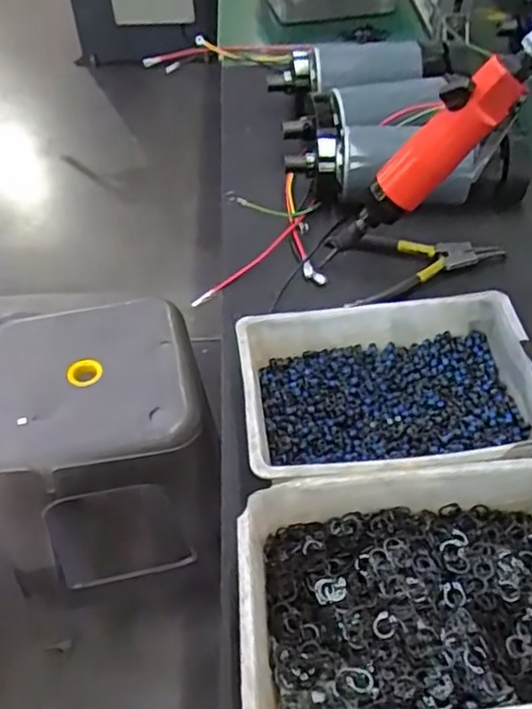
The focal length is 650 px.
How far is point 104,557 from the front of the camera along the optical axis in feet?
4.488

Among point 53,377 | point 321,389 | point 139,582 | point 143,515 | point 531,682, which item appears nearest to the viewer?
point 531,682

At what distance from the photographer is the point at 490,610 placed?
35.8 cm

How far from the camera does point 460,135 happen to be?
49.5 centimetres

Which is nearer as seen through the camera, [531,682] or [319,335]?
[531,682]

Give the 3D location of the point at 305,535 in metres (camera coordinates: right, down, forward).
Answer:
(0.025, 0.113, 0.396)

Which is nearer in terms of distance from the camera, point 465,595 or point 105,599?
point 465,595

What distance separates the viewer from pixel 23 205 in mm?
2314

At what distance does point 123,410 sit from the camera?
2.874ft

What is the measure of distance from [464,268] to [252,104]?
0.381m

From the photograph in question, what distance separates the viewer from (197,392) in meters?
0.889

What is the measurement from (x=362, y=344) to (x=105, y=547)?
41.23 inches

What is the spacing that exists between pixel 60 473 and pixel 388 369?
0.511 m

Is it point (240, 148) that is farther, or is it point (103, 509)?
point (103, 509)

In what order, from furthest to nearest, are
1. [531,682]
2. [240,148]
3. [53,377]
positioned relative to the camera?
[53,377]
[240,148]
[531,682]

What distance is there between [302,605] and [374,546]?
0.055 meters

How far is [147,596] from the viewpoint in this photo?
1.025 metres

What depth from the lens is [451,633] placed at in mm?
352

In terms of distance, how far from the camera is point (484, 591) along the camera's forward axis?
0.364 metres

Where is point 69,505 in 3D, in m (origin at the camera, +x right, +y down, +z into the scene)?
(-0.418, 0.323, 1.376)

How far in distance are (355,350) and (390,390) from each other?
1.68 inches

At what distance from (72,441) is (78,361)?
0.144 m

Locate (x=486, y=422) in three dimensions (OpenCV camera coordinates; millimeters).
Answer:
(158, 49, 457)
